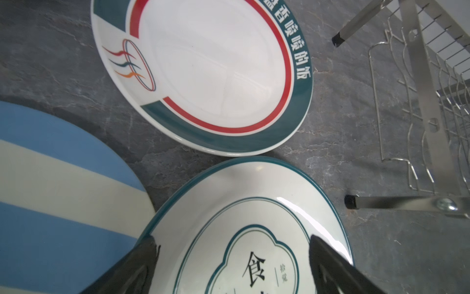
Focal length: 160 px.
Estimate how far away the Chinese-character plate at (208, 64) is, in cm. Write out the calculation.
Actual span ≈ 18.6 cm
Edge pixels: (111, 78), (312, 78)
Span in pixels = 312 - 111 = 201 px
Depth = focal length * actual span / span in pixels = 160 * 18.6 / 201 = 14.8 cm
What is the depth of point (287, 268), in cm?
15.1
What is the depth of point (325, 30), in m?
0.26
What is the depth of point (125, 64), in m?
0.12
